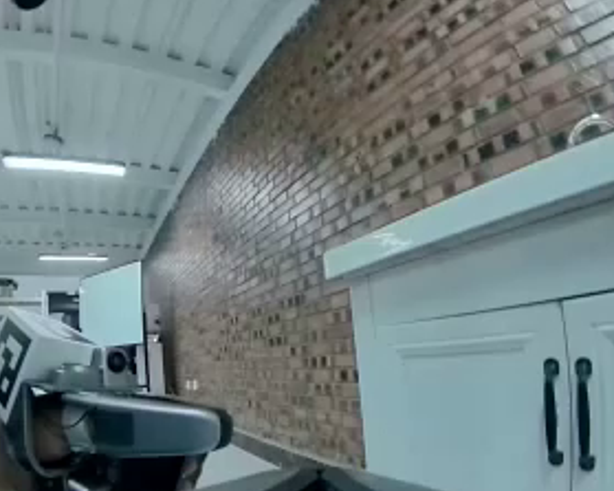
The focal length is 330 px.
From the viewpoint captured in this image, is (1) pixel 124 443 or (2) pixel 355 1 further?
(2) pixel 355 1

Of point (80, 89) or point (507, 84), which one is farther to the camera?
point (80, 89)

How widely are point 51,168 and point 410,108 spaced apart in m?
3.459

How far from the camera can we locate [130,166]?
376.5 cm

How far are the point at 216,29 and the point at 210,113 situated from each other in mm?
838

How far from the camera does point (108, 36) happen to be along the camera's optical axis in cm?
216.1

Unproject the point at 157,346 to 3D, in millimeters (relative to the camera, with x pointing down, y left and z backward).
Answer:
(1127, 1755, -3560)

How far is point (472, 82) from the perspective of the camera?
0.916 meters

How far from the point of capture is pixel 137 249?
5.187 m

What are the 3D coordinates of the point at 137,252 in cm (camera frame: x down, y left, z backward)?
(4.2, 278.0, -519.7)

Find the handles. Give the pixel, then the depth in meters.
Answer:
(584, 412), 0.256 meters

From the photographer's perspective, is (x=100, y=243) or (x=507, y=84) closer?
(x=507, y=84)

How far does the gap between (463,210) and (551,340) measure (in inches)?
7.25

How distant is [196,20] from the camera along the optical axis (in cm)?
220.5

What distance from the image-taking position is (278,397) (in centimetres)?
167.2

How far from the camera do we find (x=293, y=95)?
5.872 ft

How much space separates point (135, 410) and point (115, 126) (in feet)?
12.157

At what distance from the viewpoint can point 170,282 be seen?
12.467ft
